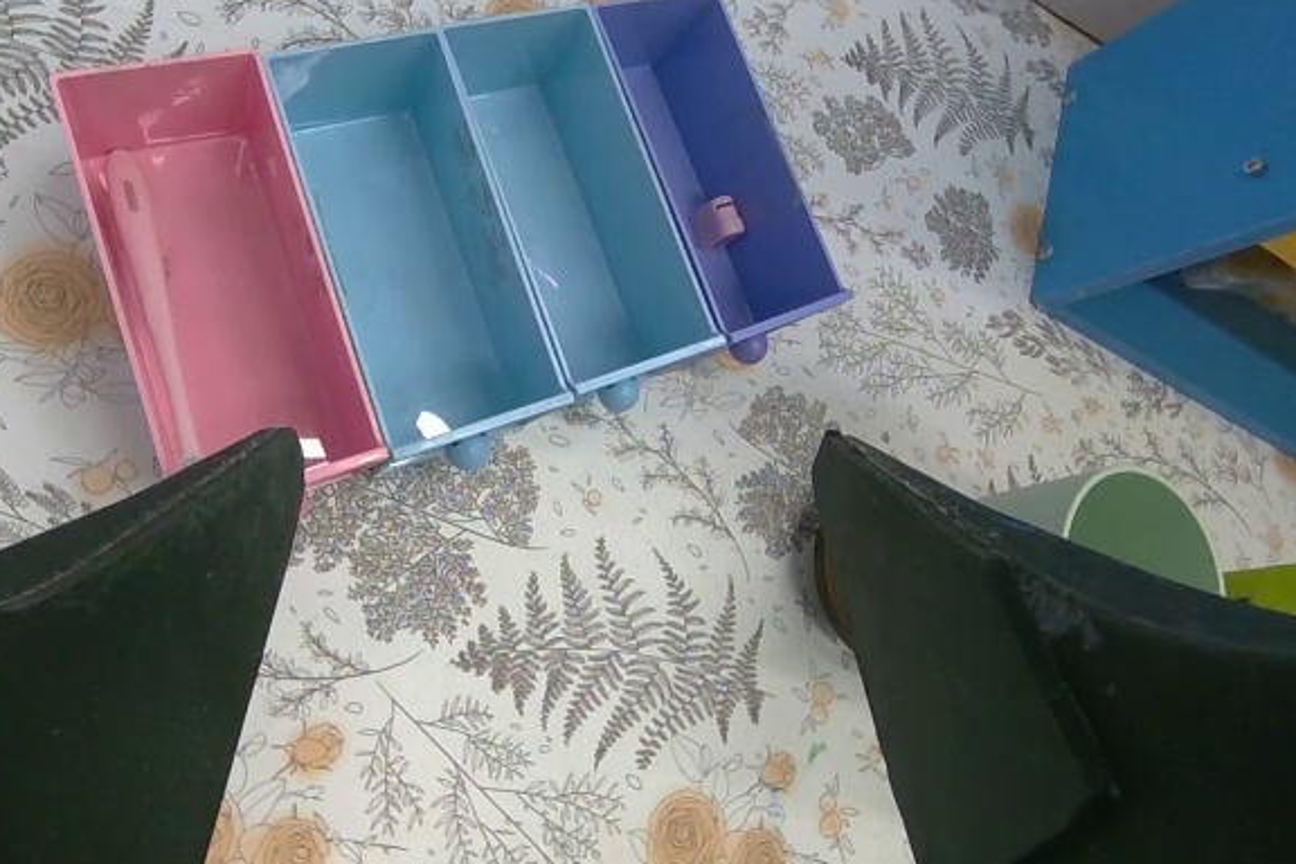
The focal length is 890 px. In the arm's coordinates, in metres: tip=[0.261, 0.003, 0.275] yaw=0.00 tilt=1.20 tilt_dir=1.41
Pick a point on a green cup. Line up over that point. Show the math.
Green cup: at (1128, 514)
Spot straight below the gripper: (336, 547)
Offset right in the picture ≈ 0.300 m
Offset up in the picture ≈ 0.012 m
Picture right, in the arm's axes = (cos(yaw), sin(yaw)) = (cos(0.00), sin(0.00)) = (1.000, 0.000)
Picture up, in the arm's axes = (-sin(yaw), cos(yaw)) = (0.000, 1.000)
Move = offset right * picture right + offset up * picture up = 0.300 * (1.000, 0.000) + 0.012 * (0.000, 1.000) = (0.300, 0.012) m
New position = tip + move = (0.261, 0.003) + (0.300, 0.012) = (0.561, 0.015) m
Length of the move = sqrt(0.300^2 + 0.012^2) = 0.300 m
Already lined up (within 0.02 m)? 0.300 >= 0.02, so no
